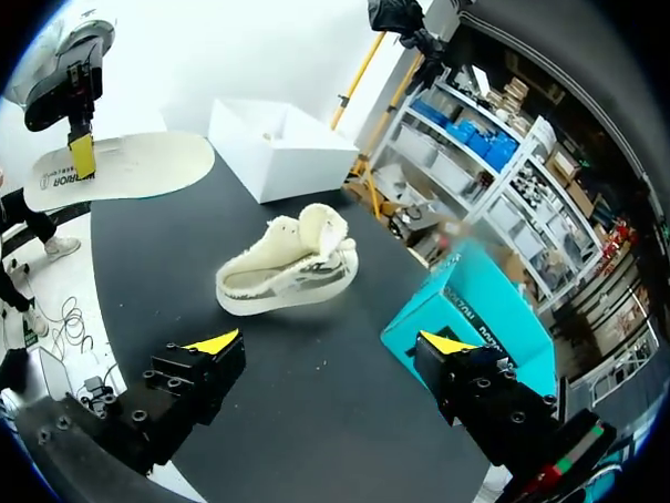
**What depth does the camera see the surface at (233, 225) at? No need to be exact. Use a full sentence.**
The camera sees the surface at (233, 225) at a depth of 43 cm.

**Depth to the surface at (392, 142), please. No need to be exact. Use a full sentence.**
Looking through the camera, the surface at (392, 142) is about 214 cm away.

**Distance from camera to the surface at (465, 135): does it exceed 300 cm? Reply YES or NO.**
NO.

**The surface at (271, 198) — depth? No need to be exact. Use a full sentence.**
The distance between the camera and the surface at (271, 198) comes out to 52 cm.

